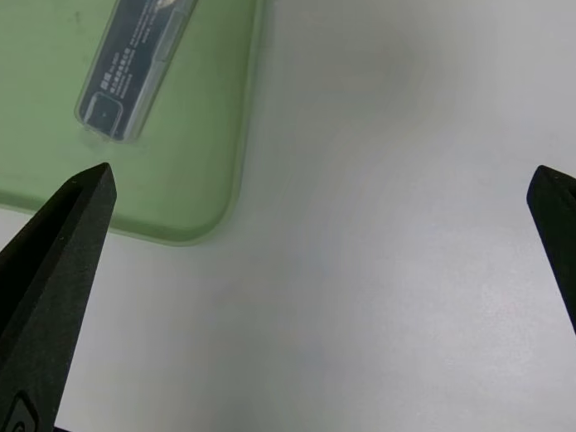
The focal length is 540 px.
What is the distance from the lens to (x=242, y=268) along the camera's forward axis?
298 millimetres

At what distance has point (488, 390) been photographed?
279 millimetres

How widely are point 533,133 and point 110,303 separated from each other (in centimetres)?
24.8

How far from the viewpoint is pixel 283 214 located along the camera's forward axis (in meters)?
0.29

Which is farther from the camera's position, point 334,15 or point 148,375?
point 148,375

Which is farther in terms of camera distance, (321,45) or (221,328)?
(221,328)

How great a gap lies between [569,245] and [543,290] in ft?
0.59

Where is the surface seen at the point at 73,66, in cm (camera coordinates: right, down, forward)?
(-12.1, -8.4, 29.8)

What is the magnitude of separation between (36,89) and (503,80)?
25.3 centimetres

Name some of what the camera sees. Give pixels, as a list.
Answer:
- clear grey case (151, 22)

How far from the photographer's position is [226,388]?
12.27 inches

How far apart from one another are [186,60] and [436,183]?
0.14 m

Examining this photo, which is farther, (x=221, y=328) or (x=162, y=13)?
(x=221, y=328)

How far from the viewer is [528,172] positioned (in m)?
0.26

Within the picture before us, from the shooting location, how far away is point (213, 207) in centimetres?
29.4

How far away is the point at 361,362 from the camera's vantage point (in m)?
0.29

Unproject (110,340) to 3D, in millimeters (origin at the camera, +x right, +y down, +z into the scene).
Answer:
(-108, 75, 324)

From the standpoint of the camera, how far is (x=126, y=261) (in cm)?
31.3
